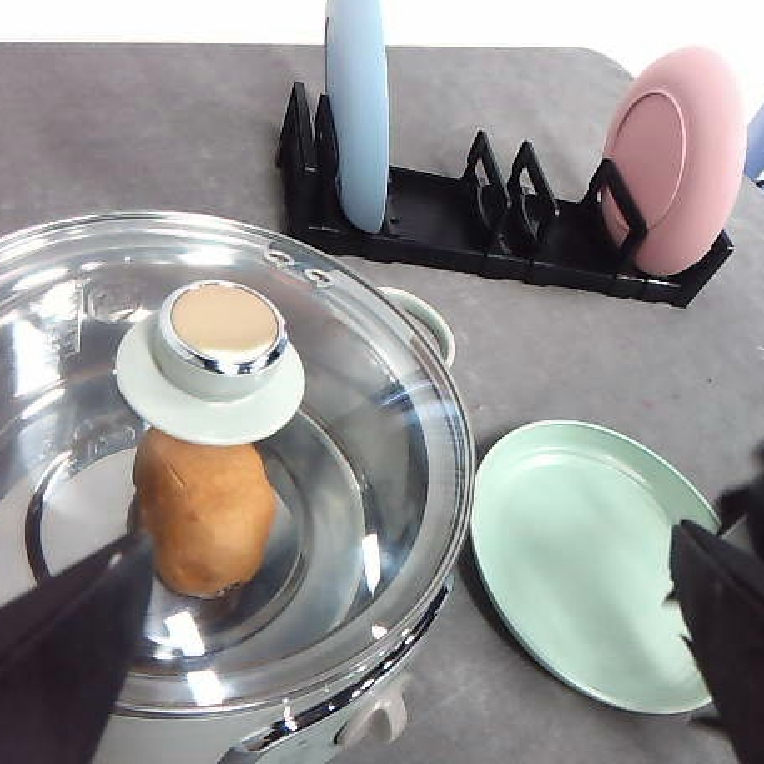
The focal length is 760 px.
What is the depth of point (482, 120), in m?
0.887
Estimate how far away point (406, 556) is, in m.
0.330
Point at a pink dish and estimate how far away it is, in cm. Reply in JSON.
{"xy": [678, 154], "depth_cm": 64.4}
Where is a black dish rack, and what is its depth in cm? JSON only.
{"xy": [536, 239], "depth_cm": 68.3}
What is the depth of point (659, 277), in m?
0.732
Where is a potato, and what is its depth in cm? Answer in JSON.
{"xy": [204, 516], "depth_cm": 33.3}
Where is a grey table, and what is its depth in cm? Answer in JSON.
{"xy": [70, 130], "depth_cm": 62.7}
